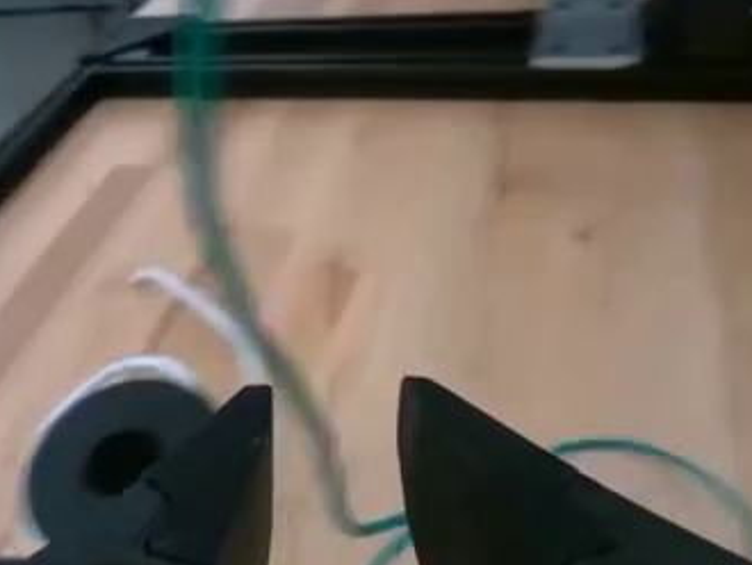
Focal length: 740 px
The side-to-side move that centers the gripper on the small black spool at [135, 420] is 56 mm left.
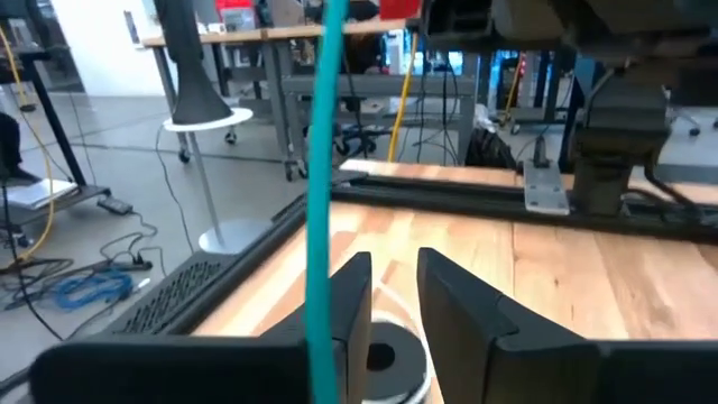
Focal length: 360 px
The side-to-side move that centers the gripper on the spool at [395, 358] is 13 mm right.
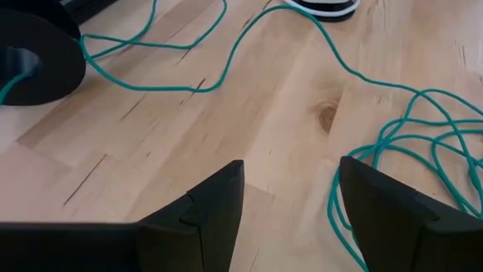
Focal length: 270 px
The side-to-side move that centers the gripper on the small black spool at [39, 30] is 135 mm left.
